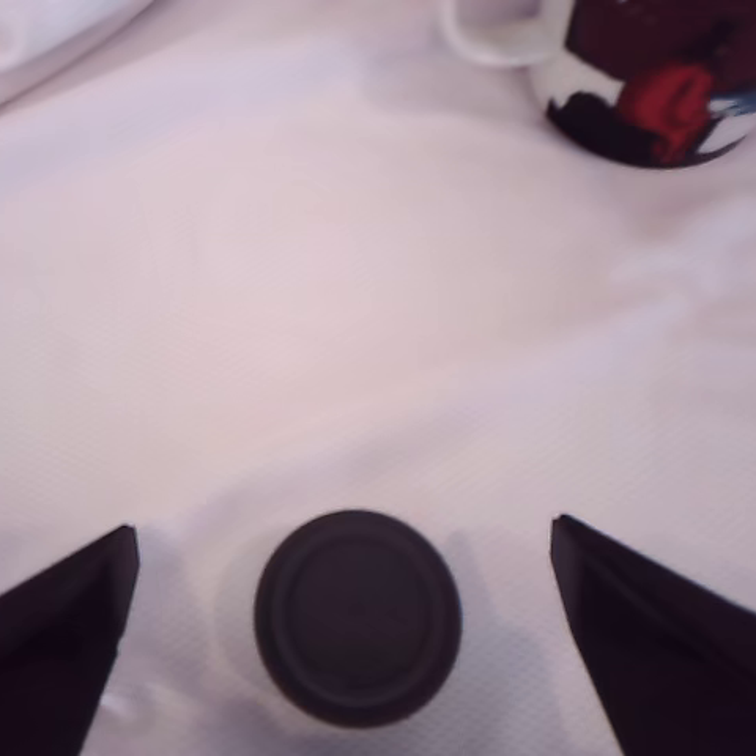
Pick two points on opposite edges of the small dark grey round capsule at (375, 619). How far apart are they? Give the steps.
Physical size ≈ 3.4 cm
Edge pixels: (254, 619), (460, 619)
Size in the image = 460 - 254 = 206 px
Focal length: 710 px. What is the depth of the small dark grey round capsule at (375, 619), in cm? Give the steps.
Distance = focal length × physical size / size in the image = 710 × 3.4 / 206 = 11.7 cm
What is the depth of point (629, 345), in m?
0.179
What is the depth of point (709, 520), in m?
0.160
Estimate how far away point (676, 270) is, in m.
0.188
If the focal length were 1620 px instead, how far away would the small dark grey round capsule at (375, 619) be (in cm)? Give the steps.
Distance = focal length × physical size / size in the image = 1620 × 3.4 / 206 = 26.7 cm
